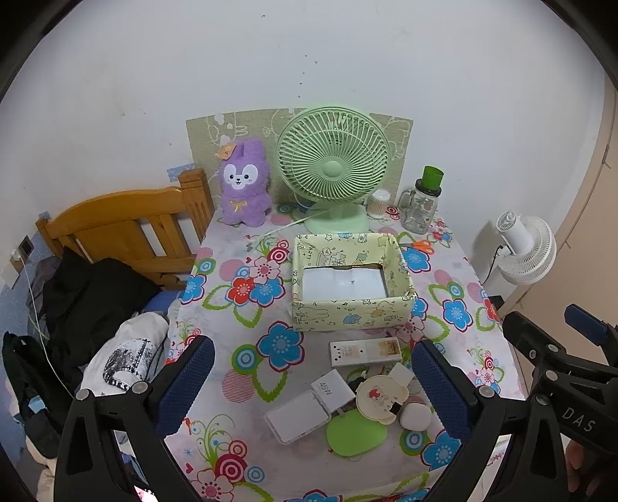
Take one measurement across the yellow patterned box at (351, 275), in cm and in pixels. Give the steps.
Actual size ≈ 17.9 cm
Opposite edges: (350, 233), (354, 329)
Size in the image = √((354 - 350)² + (329 - 233)²) = 96 px
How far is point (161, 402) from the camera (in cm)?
6.1
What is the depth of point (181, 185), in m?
0.551
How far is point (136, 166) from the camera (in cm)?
52.3
